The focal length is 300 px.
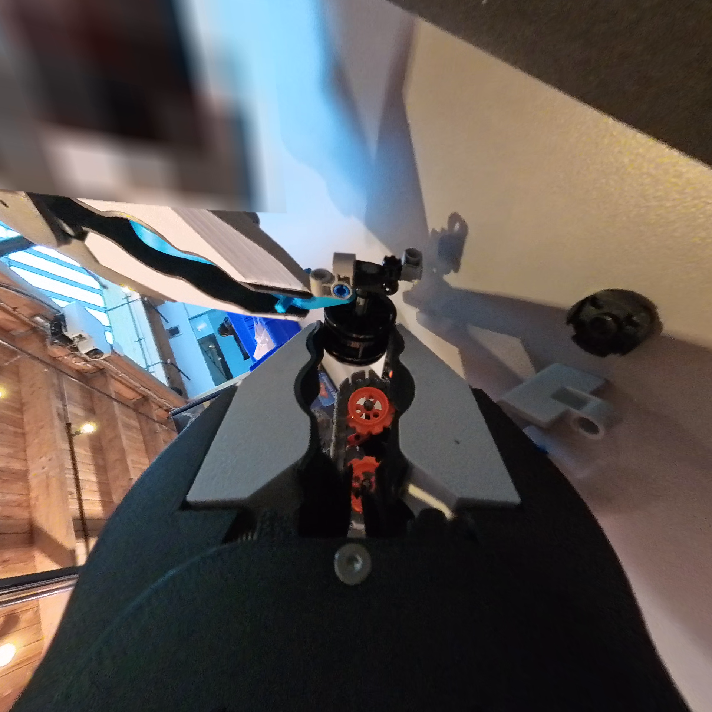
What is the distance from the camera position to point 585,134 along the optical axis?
0.062 metres

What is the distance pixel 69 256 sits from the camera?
14.5 centimetres

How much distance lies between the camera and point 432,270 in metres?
0.126

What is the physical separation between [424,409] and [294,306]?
0.069 meters

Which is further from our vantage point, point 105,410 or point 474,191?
point 105,410

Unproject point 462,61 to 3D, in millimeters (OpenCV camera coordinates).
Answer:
(27, -76, 77)

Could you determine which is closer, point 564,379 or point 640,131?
point 640,131

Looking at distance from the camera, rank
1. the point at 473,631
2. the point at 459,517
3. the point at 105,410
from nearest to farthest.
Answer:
the point at 473,631
the point at 459,517
the point at 105,410

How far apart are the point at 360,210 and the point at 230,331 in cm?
499.8

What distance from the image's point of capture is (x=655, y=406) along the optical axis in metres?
0.073

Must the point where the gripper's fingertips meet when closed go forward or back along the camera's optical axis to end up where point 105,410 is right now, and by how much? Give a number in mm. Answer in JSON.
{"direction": "forward", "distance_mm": 4434}

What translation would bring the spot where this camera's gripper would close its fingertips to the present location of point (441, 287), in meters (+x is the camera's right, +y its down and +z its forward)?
(0.036, -0.013, -0.026)

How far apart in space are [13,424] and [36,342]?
3.873ft

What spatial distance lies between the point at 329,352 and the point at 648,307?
99 mm

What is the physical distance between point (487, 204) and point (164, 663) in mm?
118

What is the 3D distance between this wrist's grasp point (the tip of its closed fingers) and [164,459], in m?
0.101

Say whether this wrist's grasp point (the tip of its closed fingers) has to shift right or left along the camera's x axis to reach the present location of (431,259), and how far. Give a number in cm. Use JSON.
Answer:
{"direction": "right", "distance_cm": 3.1}

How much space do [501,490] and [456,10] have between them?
0.348ft

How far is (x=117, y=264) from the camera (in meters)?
0.133

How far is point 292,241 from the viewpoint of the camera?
1.000 ft

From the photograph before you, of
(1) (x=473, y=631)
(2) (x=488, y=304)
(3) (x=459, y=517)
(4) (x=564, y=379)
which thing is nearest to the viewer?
(1) (x=473, y=631)

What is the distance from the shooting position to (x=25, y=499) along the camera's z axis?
292.1cm

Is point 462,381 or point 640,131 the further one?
point 462,381

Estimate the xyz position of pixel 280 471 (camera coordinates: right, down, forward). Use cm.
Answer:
(-1.7, 2.6, 6.8)

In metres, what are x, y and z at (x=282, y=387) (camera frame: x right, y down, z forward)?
(-0.023, 0.010, 0.093)

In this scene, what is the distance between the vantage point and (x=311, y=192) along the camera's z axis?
206mm

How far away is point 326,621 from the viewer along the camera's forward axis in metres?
0.043
